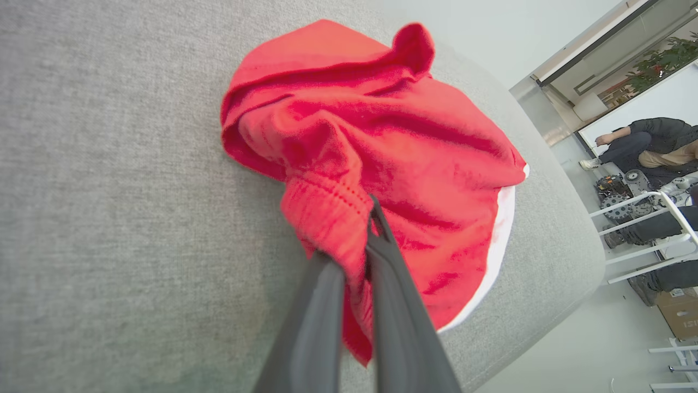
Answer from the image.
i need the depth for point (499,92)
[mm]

Roughly 482 mm.

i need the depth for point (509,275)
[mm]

Roughly 231 mm.

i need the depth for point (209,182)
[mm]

Roughly 117 mm.

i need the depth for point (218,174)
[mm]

Roughly 120 mm.

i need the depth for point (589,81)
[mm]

Roughly 3518 mm.

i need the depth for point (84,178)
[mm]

Roughly 92 mm.

